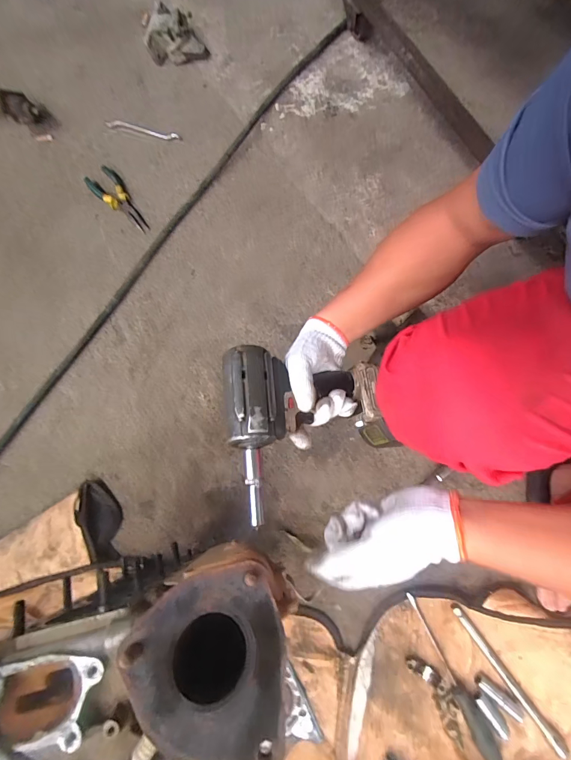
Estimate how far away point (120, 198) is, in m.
0.769
